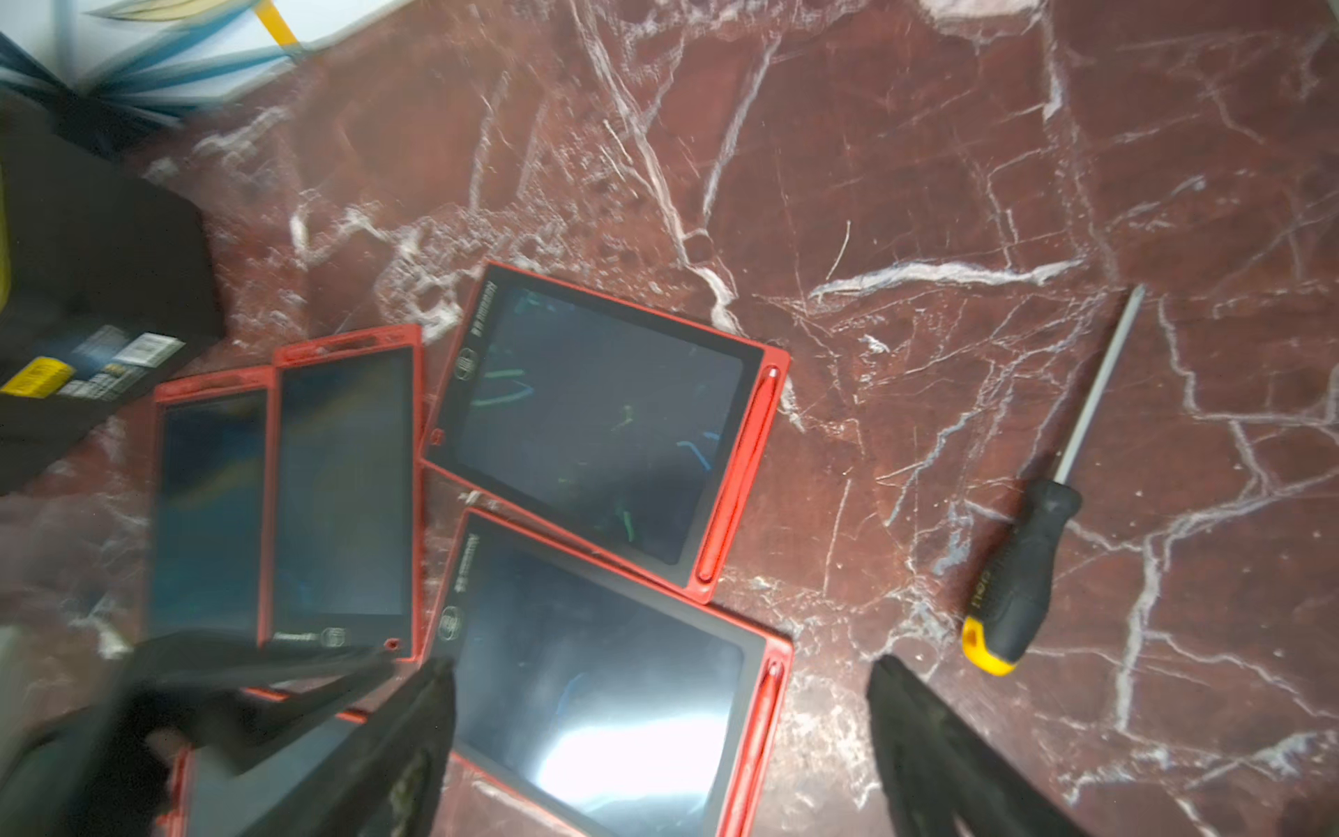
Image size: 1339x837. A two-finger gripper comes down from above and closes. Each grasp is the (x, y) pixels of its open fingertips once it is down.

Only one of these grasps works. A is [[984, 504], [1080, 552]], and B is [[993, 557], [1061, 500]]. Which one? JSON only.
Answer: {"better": "A", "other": "too_narrow"}

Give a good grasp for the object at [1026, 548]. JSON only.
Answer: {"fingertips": [[981, 513], [1075, 546]]}

